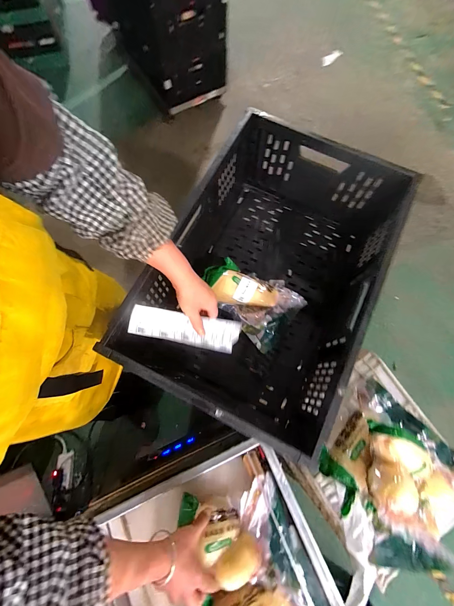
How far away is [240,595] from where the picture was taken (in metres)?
0.462

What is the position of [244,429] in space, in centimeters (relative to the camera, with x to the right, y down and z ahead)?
(2.7, 19.2, 39.2)

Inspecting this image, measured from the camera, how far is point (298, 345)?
2.080 feet

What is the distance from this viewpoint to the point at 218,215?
0.709 m

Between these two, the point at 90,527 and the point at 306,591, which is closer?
the point at 90,527

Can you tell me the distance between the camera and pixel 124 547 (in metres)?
0.360

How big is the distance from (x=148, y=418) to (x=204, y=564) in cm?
71.4

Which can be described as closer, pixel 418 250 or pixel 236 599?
pixel 236 599

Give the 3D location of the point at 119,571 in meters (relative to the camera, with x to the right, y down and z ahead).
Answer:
(-0.138, 0.343, 0.330)

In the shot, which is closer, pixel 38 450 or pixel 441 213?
pixel 38 450

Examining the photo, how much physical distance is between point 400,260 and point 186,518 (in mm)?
1510

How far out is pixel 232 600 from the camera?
458 millimetres

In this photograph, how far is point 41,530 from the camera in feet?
0.919

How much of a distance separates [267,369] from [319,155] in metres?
0.513

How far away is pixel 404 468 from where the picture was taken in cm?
48.8

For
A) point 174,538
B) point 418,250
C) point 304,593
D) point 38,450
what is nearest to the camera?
point 174,538

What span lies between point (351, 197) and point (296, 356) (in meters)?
0.422

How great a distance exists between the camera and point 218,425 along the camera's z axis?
0.781m

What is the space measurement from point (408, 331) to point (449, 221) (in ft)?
2.470

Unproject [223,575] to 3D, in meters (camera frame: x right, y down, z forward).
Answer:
(-0.007, 0.472, 0.448)

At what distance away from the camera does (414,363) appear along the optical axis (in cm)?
127.0

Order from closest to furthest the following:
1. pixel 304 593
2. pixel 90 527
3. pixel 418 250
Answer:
pixel 90 527
pixel 304 593
pixel 418 250

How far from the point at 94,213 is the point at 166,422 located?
980 mm
